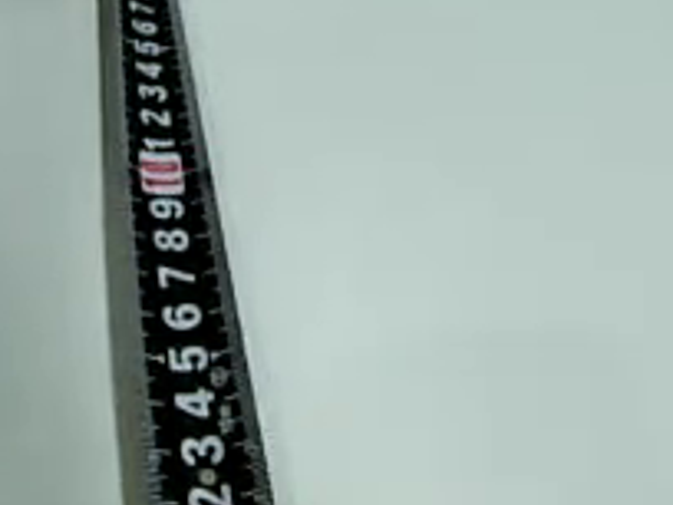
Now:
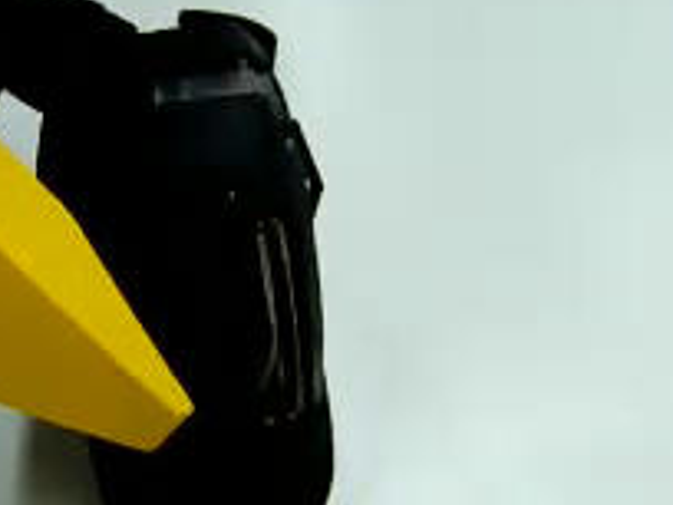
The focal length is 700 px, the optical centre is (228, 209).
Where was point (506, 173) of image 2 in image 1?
out of view
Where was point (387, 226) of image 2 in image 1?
out of view
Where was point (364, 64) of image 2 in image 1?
out of view
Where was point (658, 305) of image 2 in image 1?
out of view
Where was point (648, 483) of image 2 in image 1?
out of view
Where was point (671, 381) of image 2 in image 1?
out of view
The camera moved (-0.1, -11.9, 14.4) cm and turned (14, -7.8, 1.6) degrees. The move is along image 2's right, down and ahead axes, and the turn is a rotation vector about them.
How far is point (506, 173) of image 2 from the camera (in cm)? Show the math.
In image 1: out of view, so can't triangulate
Depth by eye ≈ 21.6 cm
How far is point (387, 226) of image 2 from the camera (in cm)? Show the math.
In image 1: out of view, so can't triangulate
Depth by eye ≈ 20.4 cm
